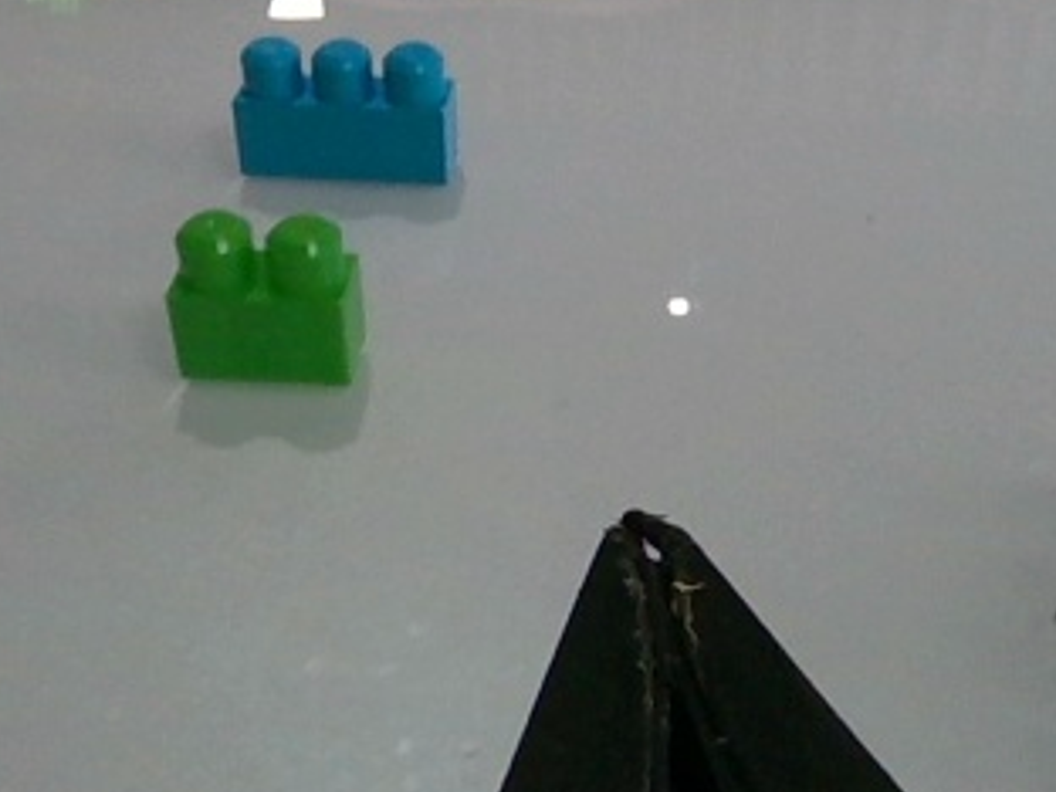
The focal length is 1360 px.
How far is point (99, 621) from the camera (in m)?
0.406
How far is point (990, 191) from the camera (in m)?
0.606
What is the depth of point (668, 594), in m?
0.088
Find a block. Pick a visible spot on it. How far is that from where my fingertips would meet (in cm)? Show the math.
Where the fingertips would meet: at (607, 526), depth ≈ 10.2 cm
Block: at (333, 120), depth ≈ 59.5 cm
Ahead = object depth − fingertip depth = 59.5 − 10.2 = 49.3 cm
Right of the fingertips ≈ -7.7 cm
Down from the fingertips ≈ -7.5 cm
Total distance = √(ahead² + right² + down²) = √(49.3² + (-7.7)² + (-7.5)²) = 50.5 cm
